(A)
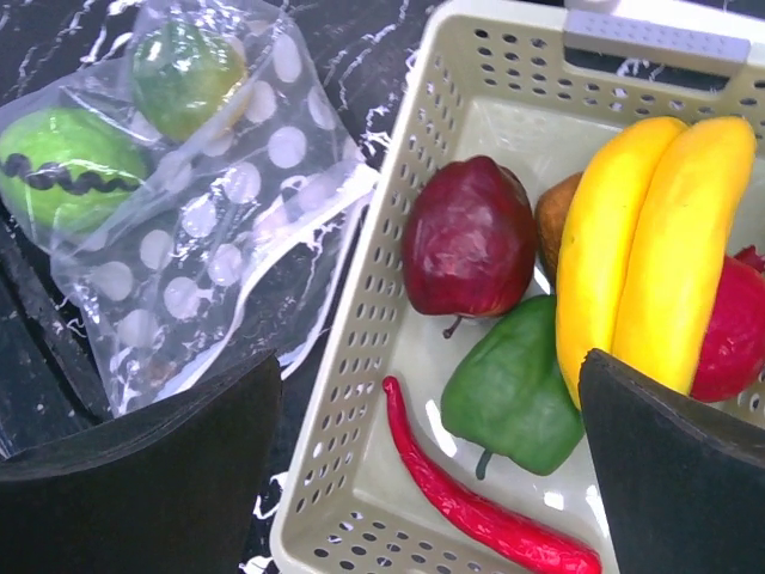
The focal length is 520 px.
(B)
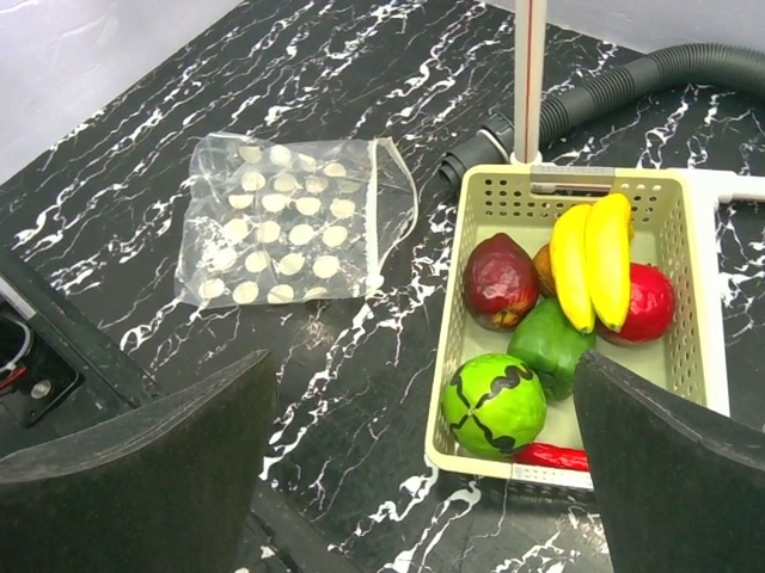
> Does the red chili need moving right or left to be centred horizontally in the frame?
left
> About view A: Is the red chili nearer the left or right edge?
right
